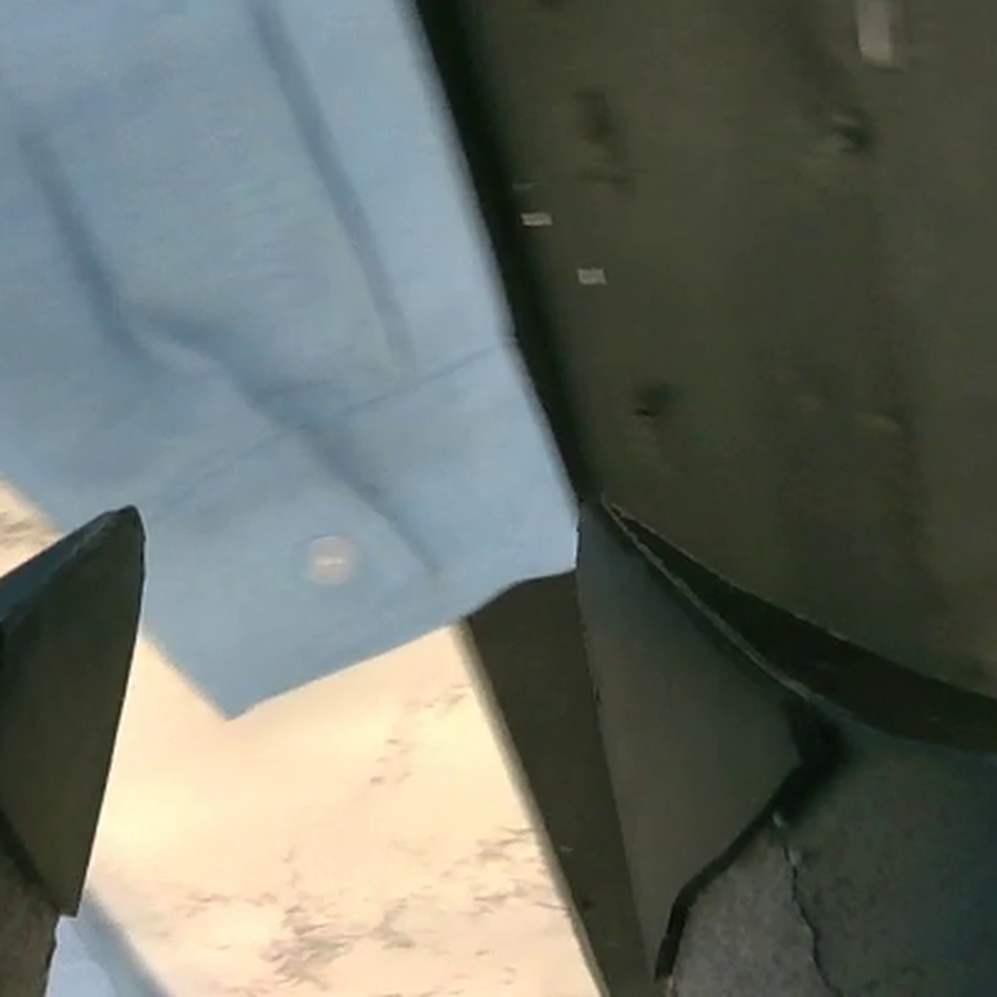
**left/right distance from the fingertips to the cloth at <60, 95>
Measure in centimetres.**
4.9 centimetres left.

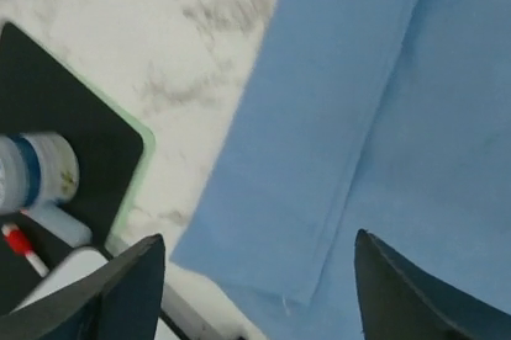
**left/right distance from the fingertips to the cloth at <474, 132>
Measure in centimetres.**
11.6 centimetres right.

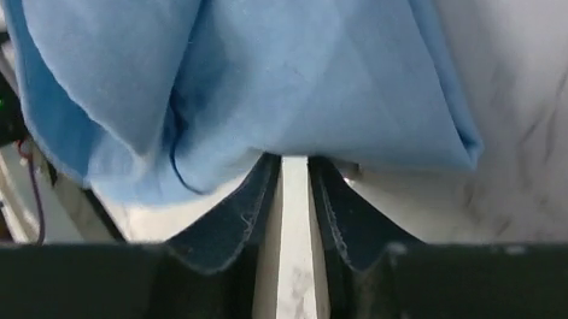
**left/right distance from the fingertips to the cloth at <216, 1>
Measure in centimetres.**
2.2 centimetres left.

